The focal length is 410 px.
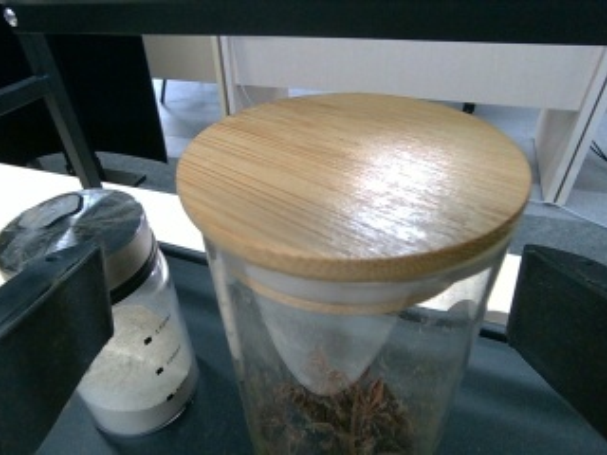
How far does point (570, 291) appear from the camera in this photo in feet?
0.265

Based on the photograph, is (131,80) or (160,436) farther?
(131,80)

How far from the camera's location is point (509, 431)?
0.197 metres

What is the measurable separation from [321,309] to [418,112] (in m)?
0.056

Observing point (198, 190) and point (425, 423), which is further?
point (425, 423)

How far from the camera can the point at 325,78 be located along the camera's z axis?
57.49 inches

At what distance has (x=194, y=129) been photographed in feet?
6.508

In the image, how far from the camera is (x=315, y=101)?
106 millimetres

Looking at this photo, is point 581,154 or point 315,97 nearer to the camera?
point 315,97

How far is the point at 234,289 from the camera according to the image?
0.077 meters

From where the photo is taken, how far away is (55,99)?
24.1 centimetres

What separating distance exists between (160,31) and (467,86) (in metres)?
1.331

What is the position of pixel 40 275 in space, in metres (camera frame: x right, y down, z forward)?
(-0.047, 0.009, 0.069)

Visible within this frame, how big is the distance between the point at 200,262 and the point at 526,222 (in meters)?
1.345

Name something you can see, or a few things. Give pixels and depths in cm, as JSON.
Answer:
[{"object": "wooden-lidded jar", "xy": [351, 285], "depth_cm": 6.3}]

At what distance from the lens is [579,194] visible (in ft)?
4.904

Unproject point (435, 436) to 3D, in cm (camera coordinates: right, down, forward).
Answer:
(3.5, 5.6, 11.1)

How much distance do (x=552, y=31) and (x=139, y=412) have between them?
0.219 m
